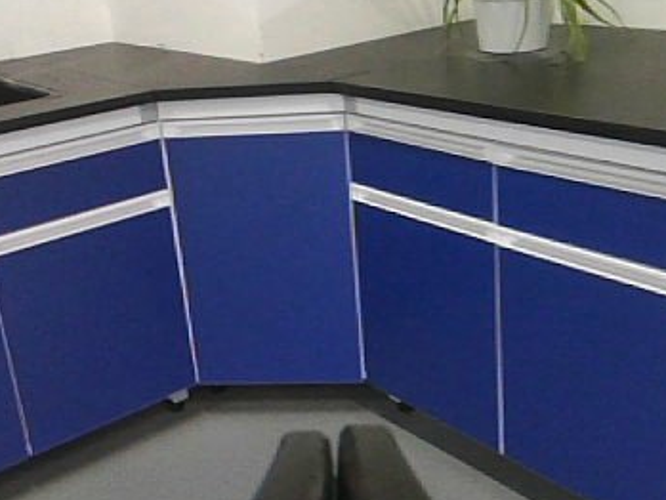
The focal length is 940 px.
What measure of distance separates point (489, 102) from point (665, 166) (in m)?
0.34

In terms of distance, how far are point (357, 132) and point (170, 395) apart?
725 millimetres

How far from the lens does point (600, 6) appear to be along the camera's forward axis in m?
2.13

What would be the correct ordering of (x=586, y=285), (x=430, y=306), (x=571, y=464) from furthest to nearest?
(x=430, y=306)
(x=571, y=464)
(x=586, y=285)

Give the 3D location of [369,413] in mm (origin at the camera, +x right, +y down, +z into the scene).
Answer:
(80, 360, 2073)

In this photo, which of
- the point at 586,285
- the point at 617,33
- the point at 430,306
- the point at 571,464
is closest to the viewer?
the point at 586,285

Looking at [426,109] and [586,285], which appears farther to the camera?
[426,109]

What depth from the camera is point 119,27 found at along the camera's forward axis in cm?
252.1

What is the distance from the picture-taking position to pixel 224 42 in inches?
83.97

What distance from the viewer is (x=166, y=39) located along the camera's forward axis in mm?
2336

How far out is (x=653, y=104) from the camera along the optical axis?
1.44 metres

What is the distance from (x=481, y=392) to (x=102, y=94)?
0.93 m

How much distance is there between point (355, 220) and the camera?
6.291 feet

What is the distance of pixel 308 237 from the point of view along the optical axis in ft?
6.38

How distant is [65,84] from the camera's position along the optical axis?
1.97 metres

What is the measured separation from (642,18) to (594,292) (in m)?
0.86

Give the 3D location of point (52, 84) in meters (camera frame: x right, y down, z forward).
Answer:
(-0.587, -0.346, 1.985)

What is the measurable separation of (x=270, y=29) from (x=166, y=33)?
0.41 m

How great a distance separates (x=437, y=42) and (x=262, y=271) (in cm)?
64.9

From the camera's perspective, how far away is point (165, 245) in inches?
77.38

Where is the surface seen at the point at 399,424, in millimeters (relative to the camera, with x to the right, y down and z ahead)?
(144, 378, 2036)

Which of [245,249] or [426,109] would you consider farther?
[245,249]

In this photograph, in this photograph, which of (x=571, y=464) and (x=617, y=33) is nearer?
(x=571, y=464)
